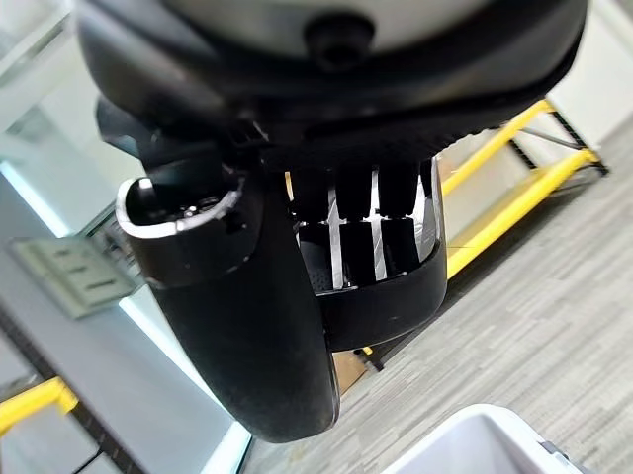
What's the z-distance of the point at (x=269, y=246) from the camera? Answer in a sentence.
Answer: The estimated depth of the point at (x=269, y=246) from the camera is 2.6 inches.
Which is closest to the camera between the point at (x=454, y=457) and the point at (x=246, y=347)? Answer in a sentence.
Answer: Weighing the point at (x=454, y=457) against the point at (x=246, y=347) for camera distance, the nearer is the point at (x=246, y=347).
Along the viewing direction, how far away is the point at (x=601, y=322)? Answer in a sentence.
Answer: Relative to the camera, the point at (x=601, y=322) sits at a depth of 35.8 inches.
the depth at the point at (x=288, y=338)? Answer in a sentence.
Answer: Relative to the camera, the point at (x=288, y=338) sits at a depth of 2.9 inches.
How much distance separates the camera from the point at (x=397, y=334)? Answer in a sentence.
Answer: As far as I can tell, the point at (x=397, y=334) is 4.2 inches from the camera.
how far away is the point at (x=227, y=340) from the camera in this shot
Answer in a sentence.
Answer: The point at (x=227, y=340) appears at a camera distance of 2.7 inches.
